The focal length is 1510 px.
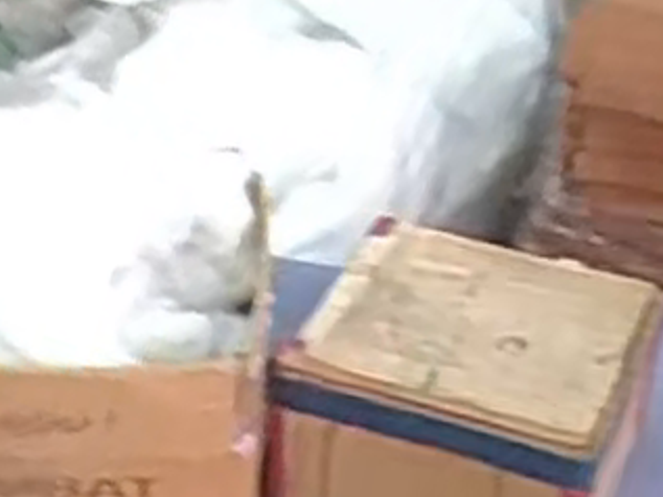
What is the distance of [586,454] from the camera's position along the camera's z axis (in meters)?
0.937

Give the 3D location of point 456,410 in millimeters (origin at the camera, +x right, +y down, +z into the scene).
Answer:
(78, 102, 957)

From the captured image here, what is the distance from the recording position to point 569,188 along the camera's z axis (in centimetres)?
205.4

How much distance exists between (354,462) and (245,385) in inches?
5.71

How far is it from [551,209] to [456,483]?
3.913ft

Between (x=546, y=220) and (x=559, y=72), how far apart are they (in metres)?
0.218

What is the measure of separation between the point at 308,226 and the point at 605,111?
0.441 m

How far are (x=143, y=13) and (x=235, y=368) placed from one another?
1.373 metres

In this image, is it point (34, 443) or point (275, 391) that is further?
point (275, 391)

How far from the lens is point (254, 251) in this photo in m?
0.986

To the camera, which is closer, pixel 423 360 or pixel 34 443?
pixel 34 443

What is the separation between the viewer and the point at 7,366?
33.27 inches

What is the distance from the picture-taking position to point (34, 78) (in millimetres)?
2072

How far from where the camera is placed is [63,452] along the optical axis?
0.872 m

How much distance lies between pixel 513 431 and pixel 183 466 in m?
0.209

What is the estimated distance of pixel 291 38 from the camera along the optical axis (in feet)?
7.598

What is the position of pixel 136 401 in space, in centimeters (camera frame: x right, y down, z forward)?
(-11.1, 8.8, 85.5)

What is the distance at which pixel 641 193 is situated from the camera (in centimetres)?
199.9

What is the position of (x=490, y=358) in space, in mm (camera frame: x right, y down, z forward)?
(103, 72, 997)

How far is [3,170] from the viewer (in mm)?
976
